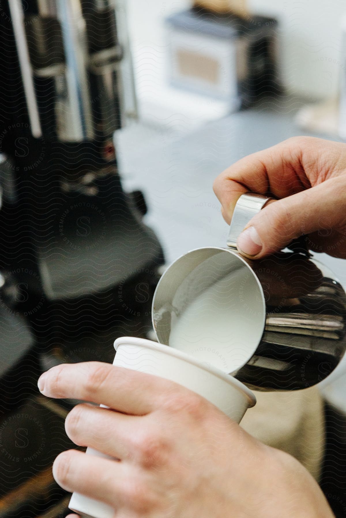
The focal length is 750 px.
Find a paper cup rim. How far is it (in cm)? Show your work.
Position in the image: (189, 360)
Endpoints: (117, 338), (255, 396)
Apparent span = sqrt((255 - 117)^2 + (396 - 338)^2) = 150 px
True span ≈ 8.5 cm
Distance from the camera = focal length * true span / apparent span = 750 * 8.5 / 150 = 42.5 cm
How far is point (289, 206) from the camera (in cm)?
51.7
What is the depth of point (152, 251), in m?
0.679
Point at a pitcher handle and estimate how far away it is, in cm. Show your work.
Position in the image: (244, 214)
Endpoints: (227, 245), (257, 194)
Apparent span = sqrt((257 - 227)^2 + (245 - 194)^2) = 59 px
True span ≈ 4.1 cm
Distance from the camera = focal length * true span / apparent span = 750 * 4.1 / 59 = 52.1 cm
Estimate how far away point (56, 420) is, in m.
0.559
